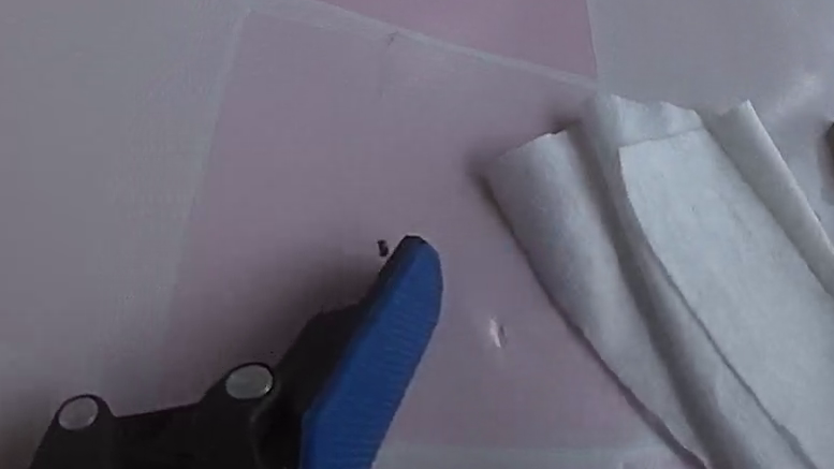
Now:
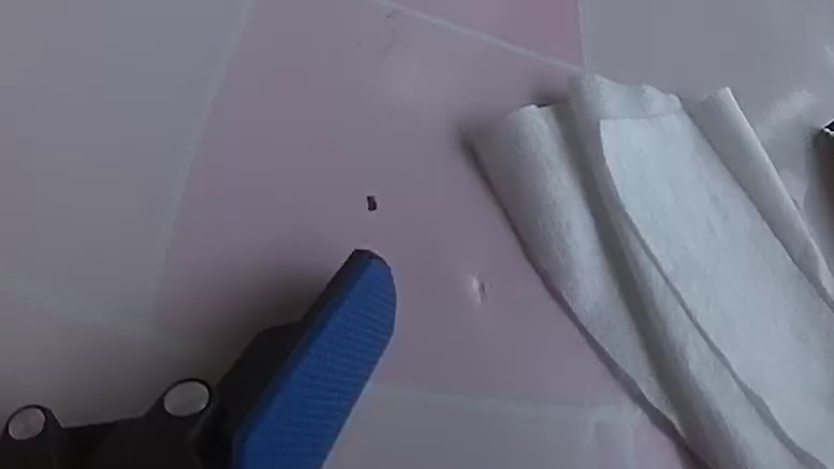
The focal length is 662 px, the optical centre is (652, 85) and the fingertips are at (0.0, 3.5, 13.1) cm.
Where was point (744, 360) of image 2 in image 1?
[772, 388]
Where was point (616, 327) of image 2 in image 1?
[641, 363]
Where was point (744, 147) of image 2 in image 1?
[766, 162]
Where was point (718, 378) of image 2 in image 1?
[745, 409]
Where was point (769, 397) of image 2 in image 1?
[796, 425]
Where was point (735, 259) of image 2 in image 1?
[760, 281]
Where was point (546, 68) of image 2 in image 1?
[559, 86]
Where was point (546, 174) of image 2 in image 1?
[564, 205]
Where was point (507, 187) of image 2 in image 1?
[523, 221]
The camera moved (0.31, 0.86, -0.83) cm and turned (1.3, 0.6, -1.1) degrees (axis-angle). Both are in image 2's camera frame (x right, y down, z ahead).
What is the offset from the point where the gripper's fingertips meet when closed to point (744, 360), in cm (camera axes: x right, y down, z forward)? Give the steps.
Match in image 1: (772, 388)
Lens distortion: too large to triangulate
Depth by eye ≈ 15.0 cm
Right of the camera ≈ 2.2 cm
Down from the camera ≈ 6.7 cm
Offset = (right, down, depth) − fingertips = (2.2, 6.7, 15.0) − (0.0, 3.5, 13.1) = (2.2, 3.2, 1.9) cm
If I closed now, would that point be between the fingertips? no
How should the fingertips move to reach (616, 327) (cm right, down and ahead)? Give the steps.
Match in image 1: (641, 363)
Lens distortion: too large to triangulate
Depth by eye ≈ 13.7 cm
Right of the camera ≈ -0.8 cm
Down from the camera ≈ 5.3 cm
Offset = (right, down, depth) − fingertips = (-0.8, 5.3, 13.7) − (0.0, 3.5, 13.1) = (-0.8, 1.8, 0.6) cm
If I closed now, would that point be between the fingertips? no
